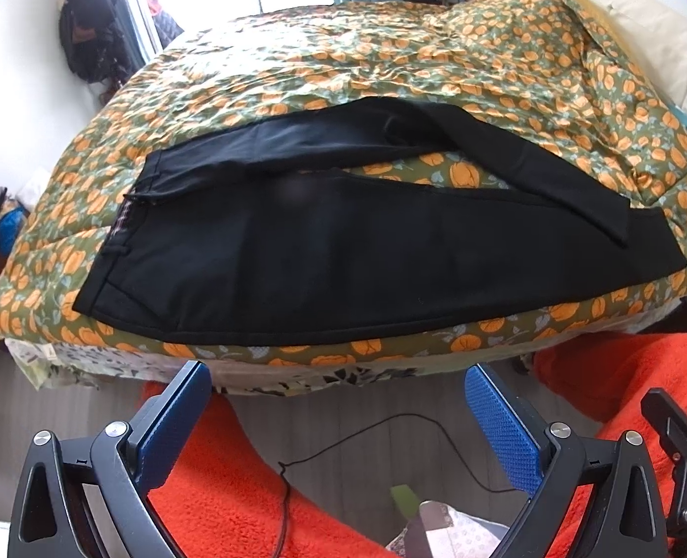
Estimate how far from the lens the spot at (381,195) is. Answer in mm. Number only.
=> 352
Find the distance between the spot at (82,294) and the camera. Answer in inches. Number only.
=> 11.0
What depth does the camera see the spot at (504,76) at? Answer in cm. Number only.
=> 58.4
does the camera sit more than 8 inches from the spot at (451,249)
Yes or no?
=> Yes
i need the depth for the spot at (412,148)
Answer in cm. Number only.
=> 39.9
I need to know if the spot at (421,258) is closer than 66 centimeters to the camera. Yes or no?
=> Yes
